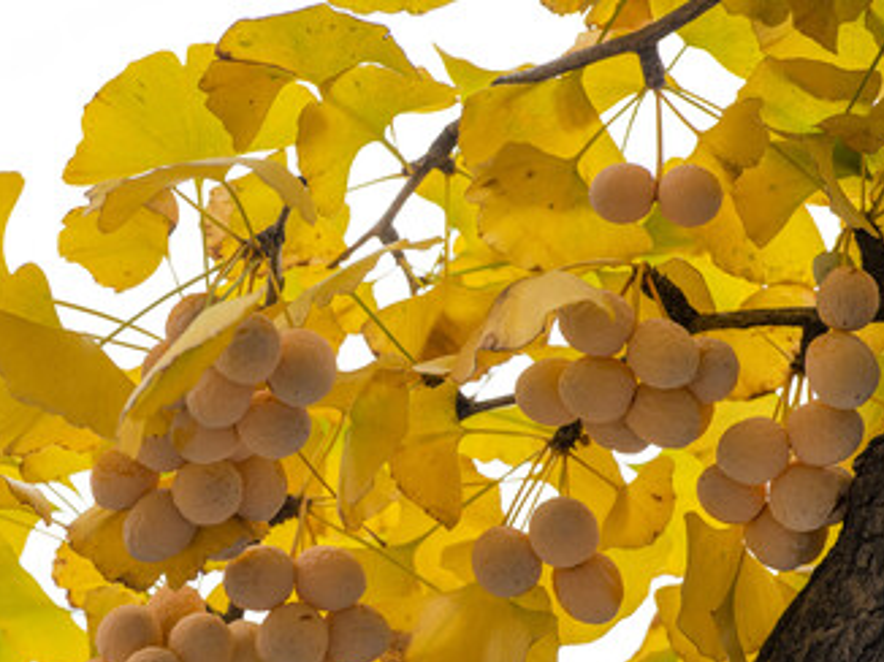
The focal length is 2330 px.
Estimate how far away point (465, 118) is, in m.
0.753
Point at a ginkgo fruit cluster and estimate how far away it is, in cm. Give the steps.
Location: (804, 443)
Edge pixels: (755, 554), (869, 275)
Size in the image = sqrt((869 - 755)^2 + (554 - 275)^2) = 301 px
Actual size ≈ 9.4 cm
Distance from the camera = focal length * actual size / size in the image = 2330 * 9.4 / 301 = 72.8 cm
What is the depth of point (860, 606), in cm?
76.6
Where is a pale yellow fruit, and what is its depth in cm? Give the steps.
Location: (782, 543)
Edge pixels: (744, 533), (820, 552)
Size in the image = sqrt((820 - 744)^2 + (552 - 533)^2) = 78 px
Actual size ≈ 2.5 cm
Distance from the camera = focal length * actual size / size in the image = 2330 * 2.5 / 78 = 74.7 cm
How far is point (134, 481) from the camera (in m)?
0.719
